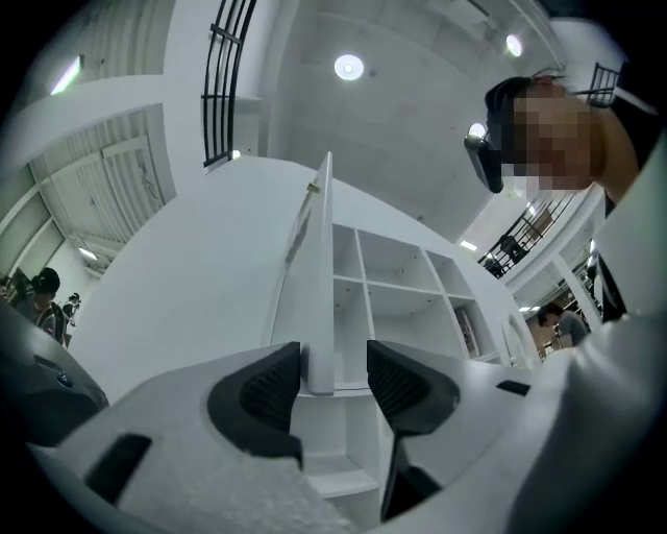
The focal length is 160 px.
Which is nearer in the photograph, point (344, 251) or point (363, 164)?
point (344, 251)

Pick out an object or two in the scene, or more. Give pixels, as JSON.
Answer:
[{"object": "cabinet door", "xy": [319, 292]}]

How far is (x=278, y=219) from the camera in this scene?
3.423 feet

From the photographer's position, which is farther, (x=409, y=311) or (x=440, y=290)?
(x=409, y=311)

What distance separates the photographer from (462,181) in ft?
12.720

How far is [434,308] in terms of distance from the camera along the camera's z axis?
0.651 m

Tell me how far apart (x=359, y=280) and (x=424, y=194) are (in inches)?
213.99

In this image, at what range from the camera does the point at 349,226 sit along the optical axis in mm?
735

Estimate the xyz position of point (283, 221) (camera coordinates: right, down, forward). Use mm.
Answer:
(-345, -304, 1042)

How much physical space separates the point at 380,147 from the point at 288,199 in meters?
4.254

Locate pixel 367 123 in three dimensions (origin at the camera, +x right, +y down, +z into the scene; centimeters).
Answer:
(93.8, -396.1, 345.1)

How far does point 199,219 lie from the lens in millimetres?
845

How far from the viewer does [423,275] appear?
0.762 meters

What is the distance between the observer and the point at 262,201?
45.18 inches

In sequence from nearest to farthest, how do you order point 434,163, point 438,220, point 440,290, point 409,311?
point 440,290
point 409,311
point 434,163
point 438,220

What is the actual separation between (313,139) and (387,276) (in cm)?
493.0

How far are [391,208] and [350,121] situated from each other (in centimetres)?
371.6

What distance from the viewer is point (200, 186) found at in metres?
1.129
